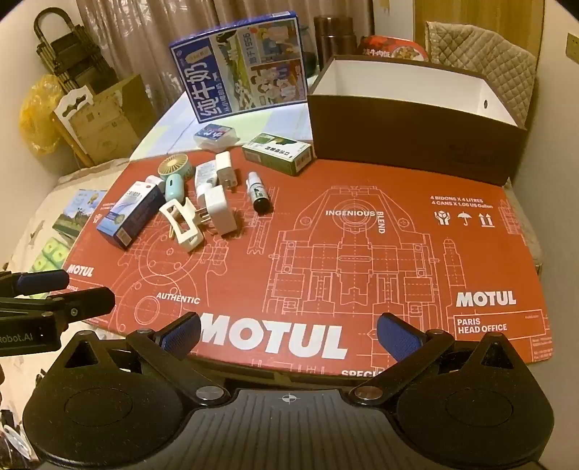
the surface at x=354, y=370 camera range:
24.4 cm
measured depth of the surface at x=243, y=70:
49.2 cm
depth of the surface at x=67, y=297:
12.4 cm
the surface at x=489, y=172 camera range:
33.4 cm
